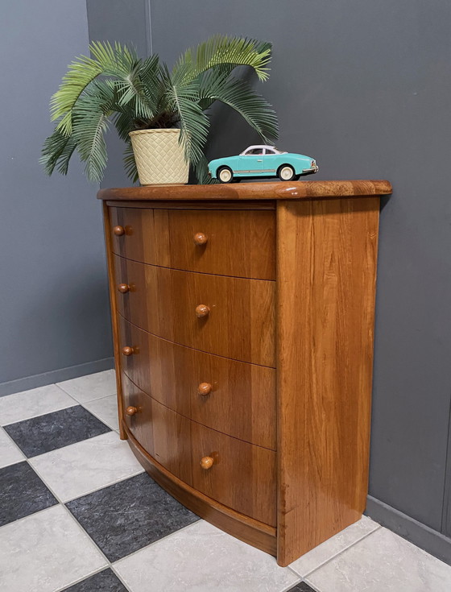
distance from the point at x=254, y=275 to the woven basket planter seen at x=159, y=156?
A: 0.6 metres
B: 0.3 metres
C: 0.1 metres
=> A
Could you tell me how far apart the point at x=289, y=171 and the top drawer seen at x=198, y=239 really are?
A: 0.3 metres
B: 0.2 metres
=> A
So how far away from us is the point at x=319, y=45 in this picture?
A: 4.2 metres
B: 2.1 metres
C: 1.1 metres
=> B
is the camera less than 1 metre away from the woven basket planter seen at x=159, y=156
A: No
B: Yes
=> A
Along the viewing direction, how far away is the potted palm plant seen at x=154, y=108?
A: 2.3 metres
B: 5.3 metres
C: 8.0 metres
D: 3.5 metres
=> A
I'm checking: the top drawer seen at x=198, y=239 further than 3 metres from the camera?
A: Yes
B: No
=> B
